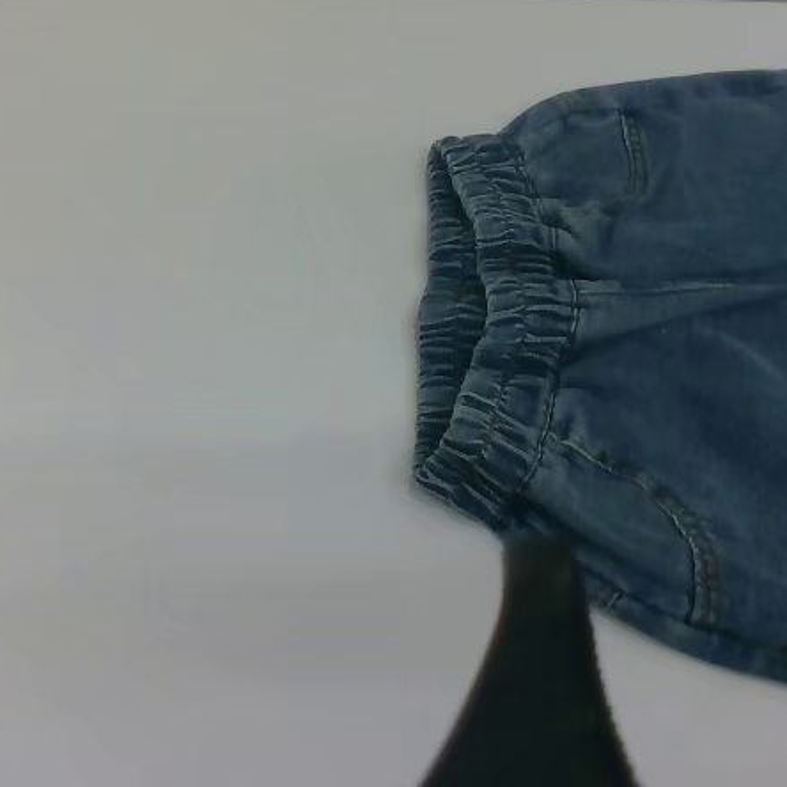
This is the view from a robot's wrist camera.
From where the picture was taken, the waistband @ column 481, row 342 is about 0.507 m away.
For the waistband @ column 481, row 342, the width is 0.073 m.
